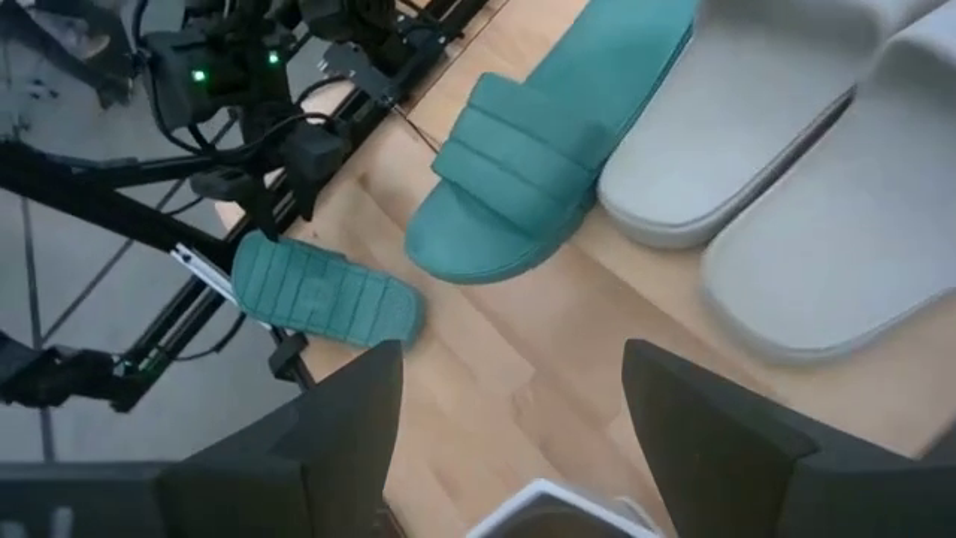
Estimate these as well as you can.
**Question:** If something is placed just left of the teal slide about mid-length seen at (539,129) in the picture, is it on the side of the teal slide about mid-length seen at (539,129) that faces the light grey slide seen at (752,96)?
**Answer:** no

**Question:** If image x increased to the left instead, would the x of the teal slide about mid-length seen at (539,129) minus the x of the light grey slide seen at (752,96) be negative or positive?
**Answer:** positive

